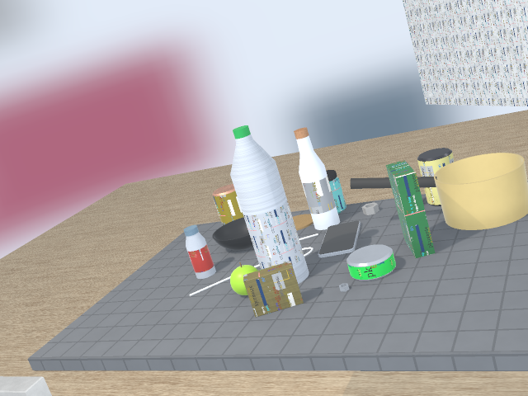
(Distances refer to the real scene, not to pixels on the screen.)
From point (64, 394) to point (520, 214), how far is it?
2.518 m

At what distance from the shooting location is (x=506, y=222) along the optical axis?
1.187 meters

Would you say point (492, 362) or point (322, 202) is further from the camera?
point (322, 202)

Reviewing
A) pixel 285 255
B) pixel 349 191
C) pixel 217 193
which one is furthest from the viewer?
pixel 349 191

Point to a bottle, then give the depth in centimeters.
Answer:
(265,205), 116.2 centimeters

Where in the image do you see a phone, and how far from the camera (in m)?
(340,239), 1.338 m

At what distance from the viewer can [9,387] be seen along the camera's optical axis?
8.004ft

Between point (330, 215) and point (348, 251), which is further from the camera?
point (330, 215)

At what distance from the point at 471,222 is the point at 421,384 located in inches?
51.20

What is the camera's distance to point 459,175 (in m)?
1.327

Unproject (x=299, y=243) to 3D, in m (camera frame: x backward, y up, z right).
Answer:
(-1.216, -0.087, 0.067)

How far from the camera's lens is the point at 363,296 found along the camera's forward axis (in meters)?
1.085

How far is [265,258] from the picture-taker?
1.199 metres

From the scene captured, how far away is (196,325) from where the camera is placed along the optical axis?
3.838 feet

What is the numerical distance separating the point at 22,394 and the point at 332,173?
159.0 centimetres

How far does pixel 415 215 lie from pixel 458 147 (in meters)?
4.076

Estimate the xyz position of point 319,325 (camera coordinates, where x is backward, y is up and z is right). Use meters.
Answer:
(-1.035, -0.207, 0.090)

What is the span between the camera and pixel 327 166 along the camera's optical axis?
562.3 cm

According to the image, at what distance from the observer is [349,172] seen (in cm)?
524.1
